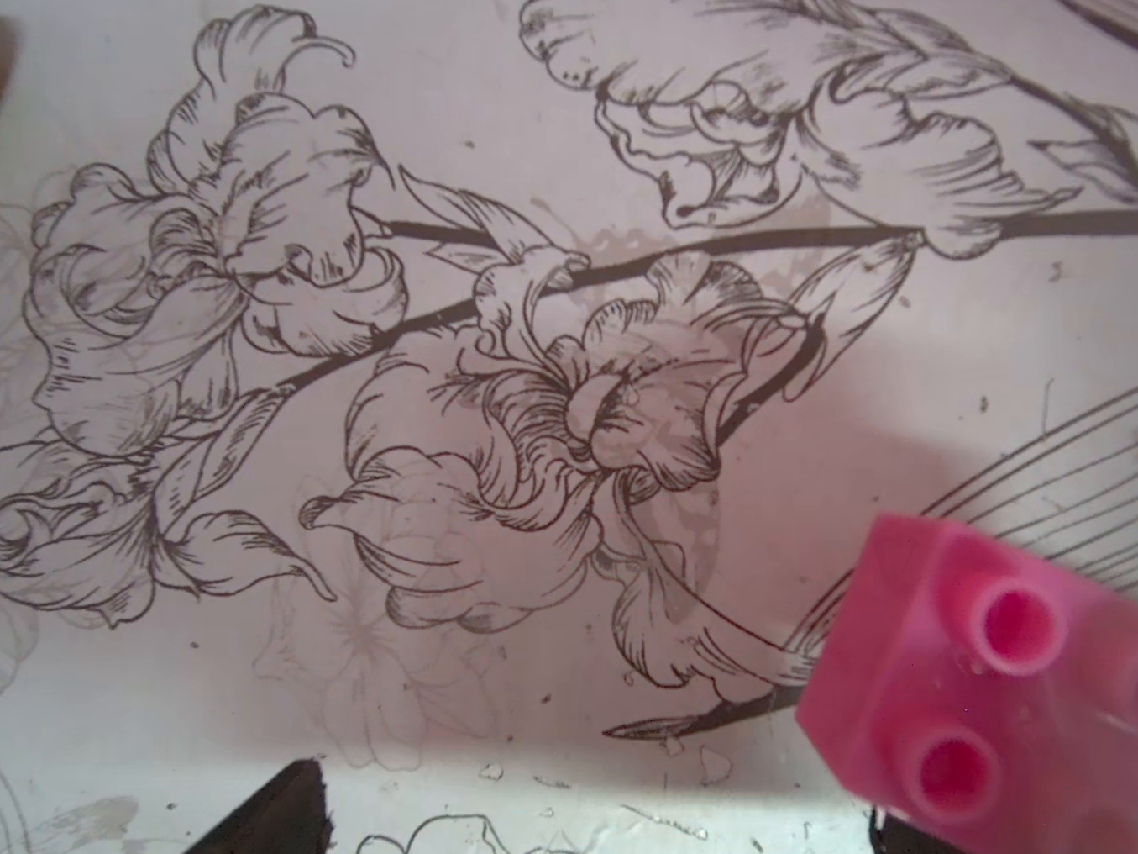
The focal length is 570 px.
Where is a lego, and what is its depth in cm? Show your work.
Position in the image: (1004, 650)
Edges: (943, 839), (1063, 570)
Size in pixels = sqrt((1063 - 943)^2 + (839 - 570)^2) = 295 px
True size: about 2.9 cm
Distance = focal length * true size / size in pixels = 570 * 2.9 / 295 = 5.6 cm
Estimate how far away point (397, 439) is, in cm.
12.7
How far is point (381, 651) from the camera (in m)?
0.126
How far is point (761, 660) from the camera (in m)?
0.121
